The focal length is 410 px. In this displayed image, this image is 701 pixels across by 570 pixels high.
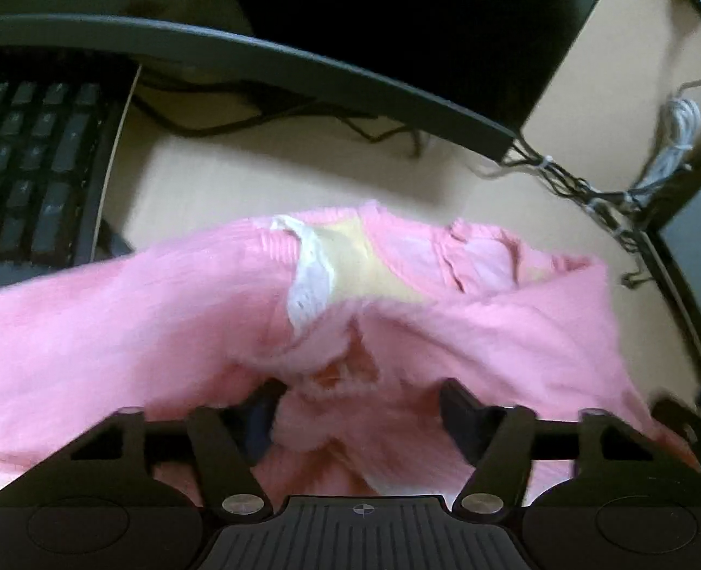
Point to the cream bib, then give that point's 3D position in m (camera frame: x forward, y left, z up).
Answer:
(354, 261), at (0.211, -0.002, 0.012)

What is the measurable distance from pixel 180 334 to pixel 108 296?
0.036 metres

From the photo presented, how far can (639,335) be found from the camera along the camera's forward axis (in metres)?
0.312

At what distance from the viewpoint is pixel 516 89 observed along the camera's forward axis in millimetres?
156

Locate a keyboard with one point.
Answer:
[7, 169]

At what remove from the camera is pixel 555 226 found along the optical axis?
0.355 metres

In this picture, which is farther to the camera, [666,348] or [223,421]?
[666,348]

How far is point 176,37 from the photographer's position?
0.424ft

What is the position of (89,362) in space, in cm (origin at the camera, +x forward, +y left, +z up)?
(11.9, 9.1, -2.6)

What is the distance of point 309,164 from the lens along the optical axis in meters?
0.266

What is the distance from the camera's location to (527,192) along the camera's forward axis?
1.206ft

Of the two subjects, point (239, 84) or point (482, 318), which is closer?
point (482, 318)

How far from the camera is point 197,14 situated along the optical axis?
12.5 centimetres

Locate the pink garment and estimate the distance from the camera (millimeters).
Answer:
(144, 331), 135 millimeters

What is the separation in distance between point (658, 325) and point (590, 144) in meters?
0.219

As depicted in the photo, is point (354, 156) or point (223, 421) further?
point (354, 156)

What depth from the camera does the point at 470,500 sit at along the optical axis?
62mm

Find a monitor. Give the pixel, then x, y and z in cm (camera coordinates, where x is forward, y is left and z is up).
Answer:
(306, 54), at (14.2, 1.8, 9.0)

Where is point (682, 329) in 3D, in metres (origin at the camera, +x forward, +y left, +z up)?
(0.357, -0.384, -0.049)

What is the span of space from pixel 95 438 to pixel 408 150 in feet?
1.003
